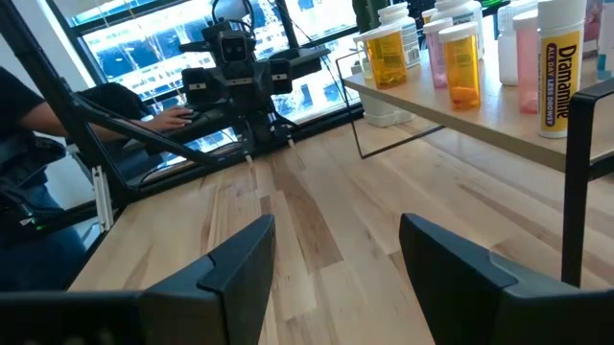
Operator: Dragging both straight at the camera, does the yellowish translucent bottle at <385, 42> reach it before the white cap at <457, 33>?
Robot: no
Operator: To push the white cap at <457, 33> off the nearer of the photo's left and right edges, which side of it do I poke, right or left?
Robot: left
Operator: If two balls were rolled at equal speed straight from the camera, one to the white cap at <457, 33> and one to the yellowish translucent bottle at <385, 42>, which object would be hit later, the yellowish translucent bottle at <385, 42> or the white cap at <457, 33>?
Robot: the yellowish translucent bottle
